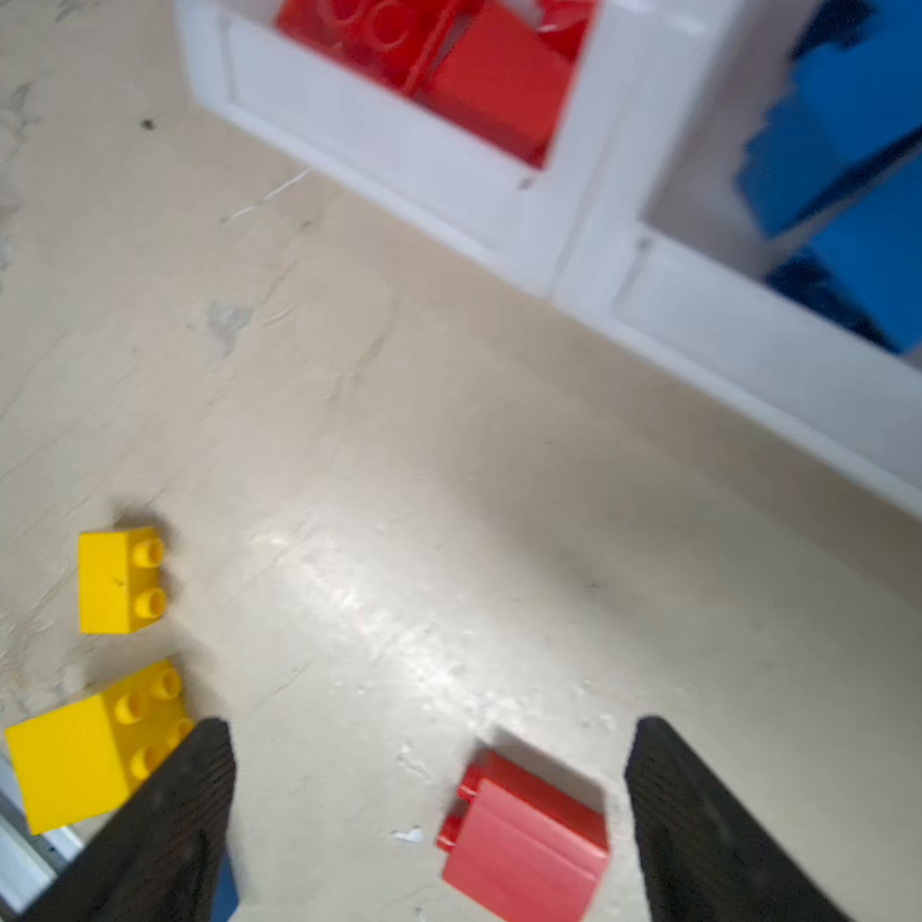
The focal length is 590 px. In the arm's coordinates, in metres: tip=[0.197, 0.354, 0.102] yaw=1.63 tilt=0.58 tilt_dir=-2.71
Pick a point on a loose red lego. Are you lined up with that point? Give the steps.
Loose red lego: at (524, 846)
Where the gripper would land: (491, 619)
Offset right in the image ≈ 0.011 m
Offset up in the image ≈ -0.054 m
Image right, in the arm's axes = (cos(yaw), sin(yaw)) = (cos(1.63), sin(1.63)) = (-0.059, 0.998)
Image up, in the arm's axes = (-sin(yaw), cos(yaw)) = (-0.998, -0.059)
Move = offset right × image right + offset up × image up = 0.011 × (-0.059, 0.998) + (-0.054) × (-0.998, -0.059) = (0.053, 0.014) m
Target = tip + move = (0.197, 0.354) + (0.053, 0.014) = (0.250, 0.368) m
Distance to move = √(0.053² + 0.014²) = 0.055 m
Lined up (within 0.02 m)? 0.055 ≥ 0.02, so no
